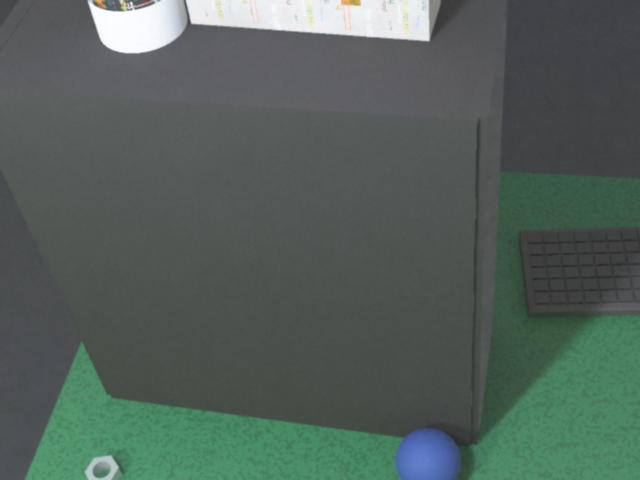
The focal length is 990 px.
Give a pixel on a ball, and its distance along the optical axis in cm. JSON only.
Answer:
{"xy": [428, 456], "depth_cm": 97.9}

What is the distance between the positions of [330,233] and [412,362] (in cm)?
18.9

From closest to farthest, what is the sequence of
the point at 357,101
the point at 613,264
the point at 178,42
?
the point at 357,101, the point at 178,42, the point at 613,264

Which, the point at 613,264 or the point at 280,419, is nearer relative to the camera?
the point at 280,419

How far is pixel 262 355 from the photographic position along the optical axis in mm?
1008

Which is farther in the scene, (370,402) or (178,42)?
(370,402)

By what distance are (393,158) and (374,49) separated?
0.092 meters

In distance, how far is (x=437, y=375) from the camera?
3.174 ft

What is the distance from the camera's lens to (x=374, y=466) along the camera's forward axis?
105.0 centimetres

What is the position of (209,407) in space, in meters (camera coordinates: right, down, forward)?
(-0.124, 0.189, 1.111)

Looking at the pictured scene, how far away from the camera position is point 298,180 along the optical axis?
2.634 feet

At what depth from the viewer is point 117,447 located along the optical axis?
1.098 metres

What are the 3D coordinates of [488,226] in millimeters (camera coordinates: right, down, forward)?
(147, -12, 863)

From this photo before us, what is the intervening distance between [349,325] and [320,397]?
0.140 metres

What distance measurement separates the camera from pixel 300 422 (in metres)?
1.092

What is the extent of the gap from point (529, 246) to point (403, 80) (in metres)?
0.513

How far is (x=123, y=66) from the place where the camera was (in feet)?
2.633

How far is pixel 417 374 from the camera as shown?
974 millimetres
